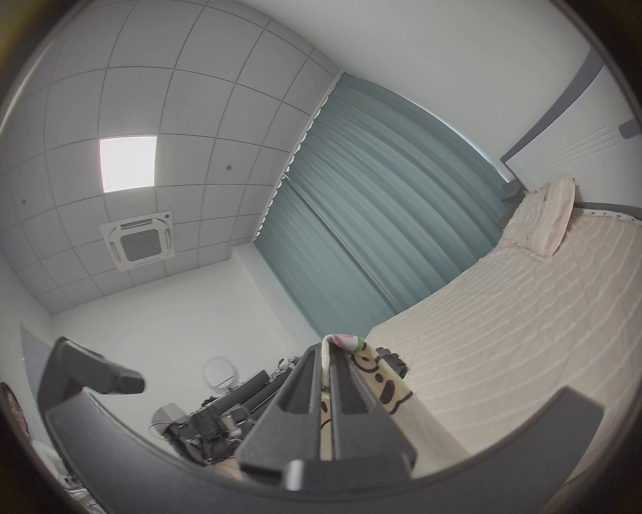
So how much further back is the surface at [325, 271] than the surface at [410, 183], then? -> It's 94 cm farther away.
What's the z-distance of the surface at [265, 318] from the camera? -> Roughly 300 cm from the viewpoint.
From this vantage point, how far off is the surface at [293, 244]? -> 277 cm, roughly.
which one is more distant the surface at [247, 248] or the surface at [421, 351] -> It would be the surface at [247, 248].
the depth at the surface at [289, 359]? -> The camera is 264 cm from the surface at [289, 359].
